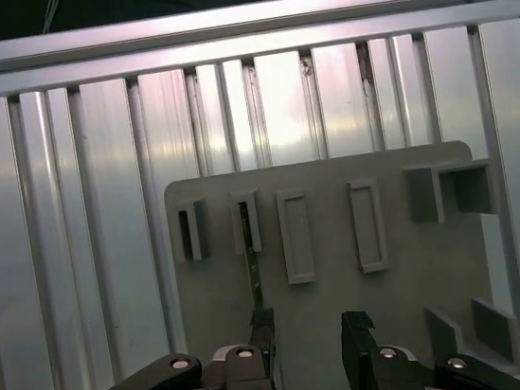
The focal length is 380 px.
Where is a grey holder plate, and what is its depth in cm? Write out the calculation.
Position in the image: (343, 243)
Edges: (181, 302), (485, 259)
Size in the image = √((485 − 181)² + (302 − 259)²) = 307 px
Physical size ≈ 20.5 cm
Depth = focal length × physical size ÷ size in the image = 380 × 20.5 ÷ 307 = 25.4 cm
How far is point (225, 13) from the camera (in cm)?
25.4
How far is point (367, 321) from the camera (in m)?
0.140
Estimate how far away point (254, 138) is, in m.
0.256
